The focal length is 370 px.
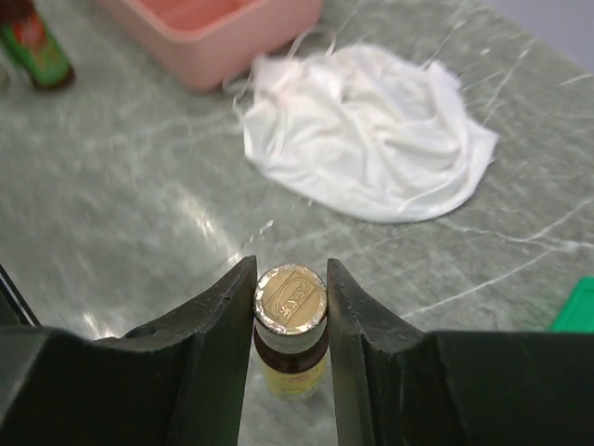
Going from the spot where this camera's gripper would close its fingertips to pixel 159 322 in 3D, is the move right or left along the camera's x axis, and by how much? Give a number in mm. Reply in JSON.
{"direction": "left", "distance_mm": 28}

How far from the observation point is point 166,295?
0.325 meters

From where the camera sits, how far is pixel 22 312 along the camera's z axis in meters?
0.308

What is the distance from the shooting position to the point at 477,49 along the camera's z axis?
50.8 cm

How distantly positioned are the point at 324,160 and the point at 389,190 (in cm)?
7.5

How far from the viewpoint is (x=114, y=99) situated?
1.356 ft

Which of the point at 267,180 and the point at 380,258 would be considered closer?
the point at 380,258

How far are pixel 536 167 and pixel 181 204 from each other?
0.405 meters

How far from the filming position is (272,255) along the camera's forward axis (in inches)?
13.77

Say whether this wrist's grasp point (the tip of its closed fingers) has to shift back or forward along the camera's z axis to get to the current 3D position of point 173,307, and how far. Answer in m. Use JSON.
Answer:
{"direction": "forward", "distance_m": 0.172}

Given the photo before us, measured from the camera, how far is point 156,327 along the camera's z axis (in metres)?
0.079

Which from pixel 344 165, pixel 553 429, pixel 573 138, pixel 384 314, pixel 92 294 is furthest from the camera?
pixel 573 138

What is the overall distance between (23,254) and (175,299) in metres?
0.148

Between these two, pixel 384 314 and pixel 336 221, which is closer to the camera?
pixel 384 314

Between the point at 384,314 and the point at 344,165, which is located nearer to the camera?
the point at 384,314

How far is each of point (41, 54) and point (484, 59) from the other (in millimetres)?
540

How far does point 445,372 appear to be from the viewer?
1.25 inches

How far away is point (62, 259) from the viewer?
33.1cm

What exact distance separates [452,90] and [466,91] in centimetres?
5.7

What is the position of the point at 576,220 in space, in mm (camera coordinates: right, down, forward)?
(302, -1, 400)

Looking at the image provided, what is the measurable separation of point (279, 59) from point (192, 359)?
42.2 centimetres

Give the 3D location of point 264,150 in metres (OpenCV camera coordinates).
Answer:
(-0.042, -0.076, 0.391)

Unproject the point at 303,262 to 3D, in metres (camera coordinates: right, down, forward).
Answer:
(-0.001, 0.039, 0.350)

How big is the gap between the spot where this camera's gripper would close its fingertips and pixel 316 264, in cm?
20.3

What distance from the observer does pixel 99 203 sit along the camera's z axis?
1.173 feet

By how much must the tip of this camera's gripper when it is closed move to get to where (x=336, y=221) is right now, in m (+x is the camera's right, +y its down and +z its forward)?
(0.038, -0.018, 0.222)

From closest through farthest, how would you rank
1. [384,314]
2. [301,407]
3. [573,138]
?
[384,314]
[301,407]
[573,138]
